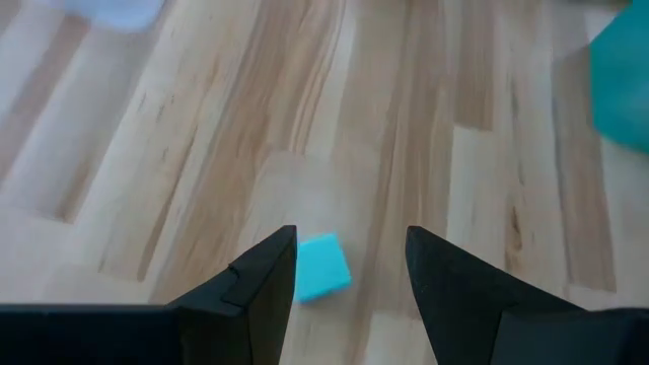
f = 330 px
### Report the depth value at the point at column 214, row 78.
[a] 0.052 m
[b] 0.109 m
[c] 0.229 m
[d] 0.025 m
c

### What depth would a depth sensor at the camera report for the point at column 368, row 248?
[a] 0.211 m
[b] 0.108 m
a

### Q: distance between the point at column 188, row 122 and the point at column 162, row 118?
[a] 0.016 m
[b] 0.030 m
a

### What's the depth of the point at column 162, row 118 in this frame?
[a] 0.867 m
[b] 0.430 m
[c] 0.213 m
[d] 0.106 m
c

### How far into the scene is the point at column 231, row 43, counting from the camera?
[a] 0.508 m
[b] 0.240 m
b

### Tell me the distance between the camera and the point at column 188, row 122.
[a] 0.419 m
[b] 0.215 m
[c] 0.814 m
b

